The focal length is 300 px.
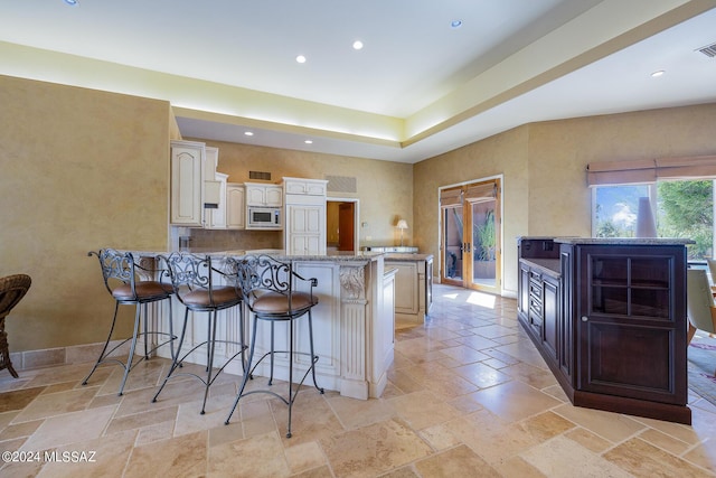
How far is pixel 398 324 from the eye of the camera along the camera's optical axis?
4215 millimetres

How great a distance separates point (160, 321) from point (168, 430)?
1511 millimetres

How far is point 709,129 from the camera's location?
14.7 ft

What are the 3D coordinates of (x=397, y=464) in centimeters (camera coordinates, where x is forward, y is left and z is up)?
(160, -22, -122)

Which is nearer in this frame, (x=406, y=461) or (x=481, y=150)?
(x=406, y=461)

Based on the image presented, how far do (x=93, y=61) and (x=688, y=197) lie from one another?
961cm

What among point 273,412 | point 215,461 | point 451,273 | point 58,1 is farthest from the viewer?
point 451,273

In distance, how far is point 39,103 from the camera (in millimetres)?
2871

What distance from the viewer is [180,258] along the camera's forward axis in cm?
242

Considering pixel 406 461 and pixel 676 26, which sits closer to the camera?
pixel 406 461

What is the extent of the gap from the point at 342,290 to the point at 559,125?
531 cm

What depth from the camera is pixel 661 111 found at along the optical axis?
15.4 feet

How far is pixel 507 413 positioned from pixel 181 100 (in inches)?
247

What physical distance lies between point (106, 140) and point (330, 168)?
15.9 ft

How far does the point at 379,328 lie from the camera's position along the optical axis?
2.33 meters

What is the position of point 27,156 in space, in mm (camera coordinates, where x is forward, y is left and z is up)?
(2844, 3183, 797)

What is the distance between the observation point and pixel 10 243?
2.80 m

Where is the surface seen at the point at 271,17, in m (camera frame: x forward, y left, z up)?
(3.67, 1.08, 2.75)

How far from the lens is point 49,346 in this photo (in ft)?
9.46

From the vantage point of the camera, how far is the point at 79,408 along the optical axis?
7.01 feet

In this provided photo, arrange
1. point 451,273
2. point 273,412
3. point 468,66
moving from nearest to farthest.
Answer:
point 273,412
point 468,66
point 451,273

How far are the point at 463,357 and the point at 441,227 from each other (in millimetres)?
5053

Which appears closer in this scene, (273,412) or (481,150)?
(273,412)
